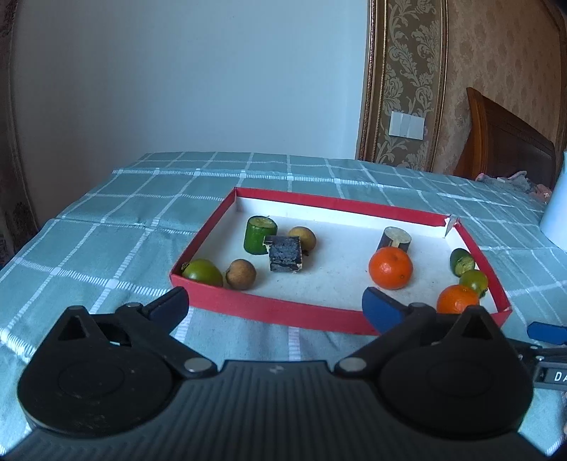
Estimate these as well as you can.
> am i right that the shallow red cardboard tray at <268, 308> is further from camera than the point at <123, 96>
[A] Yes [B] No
[B] No
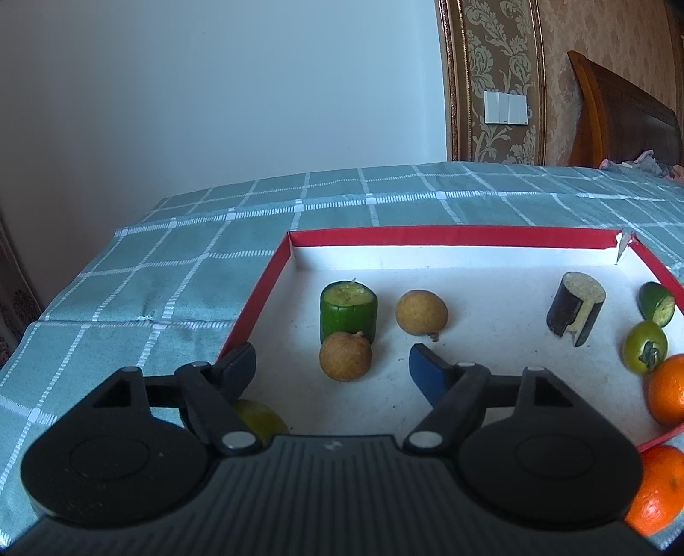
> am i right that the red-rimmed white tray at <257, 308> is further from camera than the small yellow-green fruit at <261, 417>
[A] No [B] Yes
[B] Yes
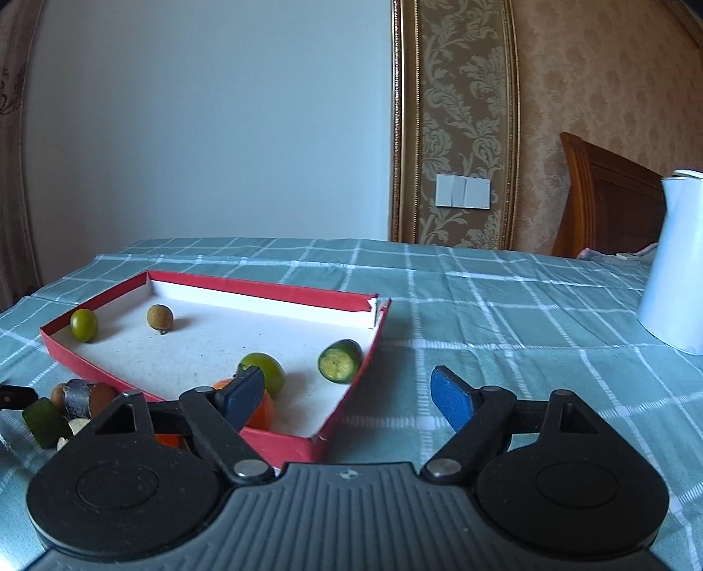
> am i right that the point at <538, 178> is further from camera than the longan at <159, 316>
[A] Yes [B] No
[A] Yes
